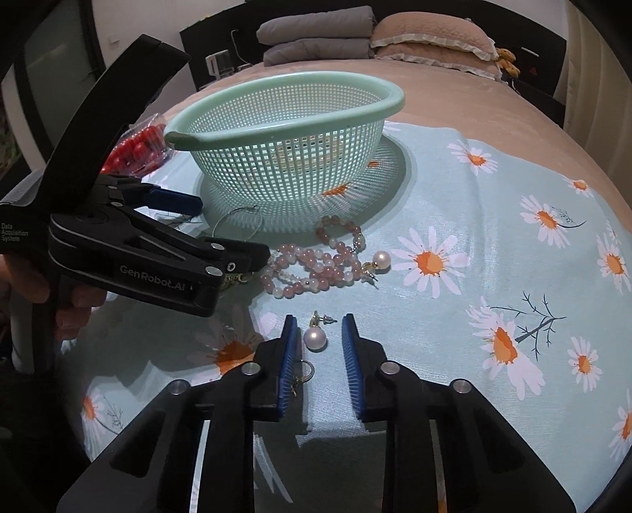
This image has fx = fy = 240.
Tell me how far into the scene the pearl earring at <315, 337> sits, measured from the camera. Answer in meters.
0.121 meters.
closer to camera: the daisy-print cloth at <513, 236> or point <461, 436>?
Point <461, 436>.
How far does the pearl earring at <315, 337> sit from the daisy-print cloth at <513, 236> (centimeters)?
16.3 centimeters.
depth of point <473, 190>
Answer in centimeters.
17.0 centimeters.
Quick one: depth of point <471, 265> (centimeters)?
13.8 centimeters.
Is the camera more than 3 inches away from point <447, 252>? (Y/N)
Y.
